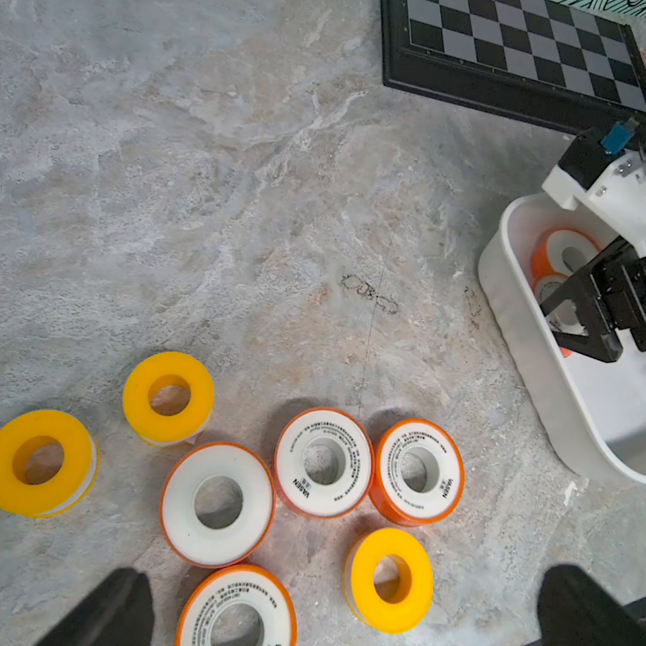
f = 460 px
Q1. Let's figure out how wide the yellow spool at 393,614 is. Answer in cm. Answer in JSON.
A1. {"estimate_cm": 6.1}

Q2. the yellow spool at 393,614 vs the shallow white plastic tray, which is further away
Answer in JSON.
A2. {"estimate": "shallow white plastic tray"}

